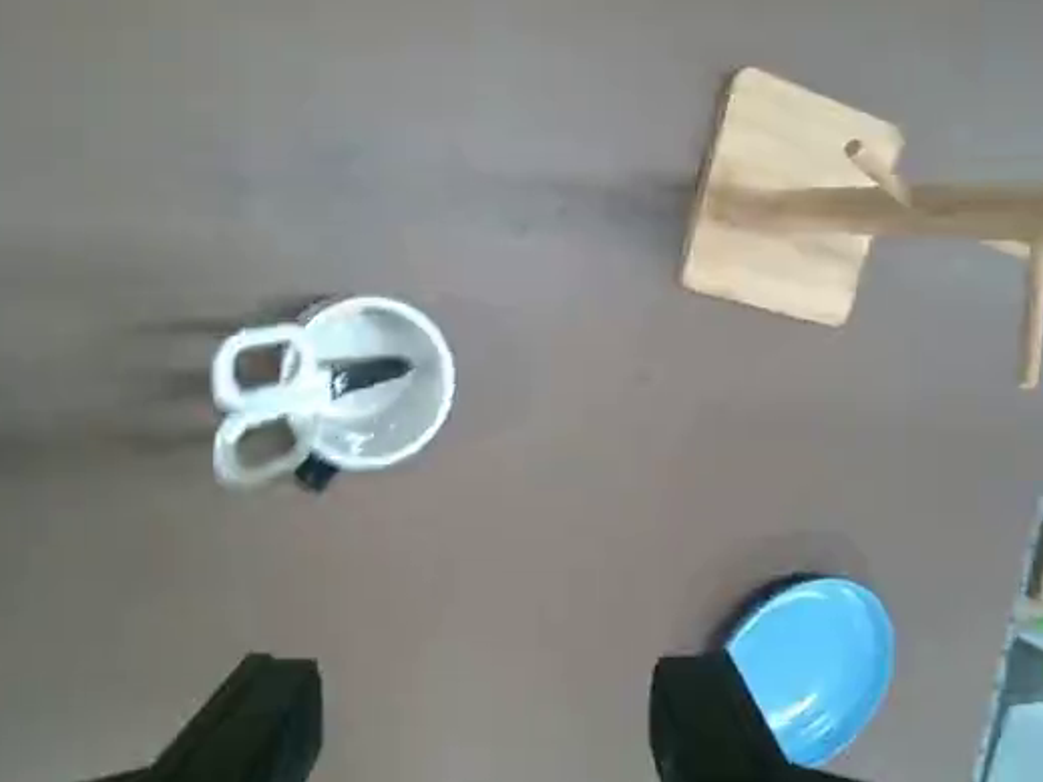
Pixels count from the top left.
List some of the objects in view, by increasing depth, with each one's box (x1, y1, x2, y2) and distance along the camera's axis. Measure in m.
white mug: [211, 296, 456, 486], 0.485 m
blue bowl: [725, 577, 894, 766], 0.711 m

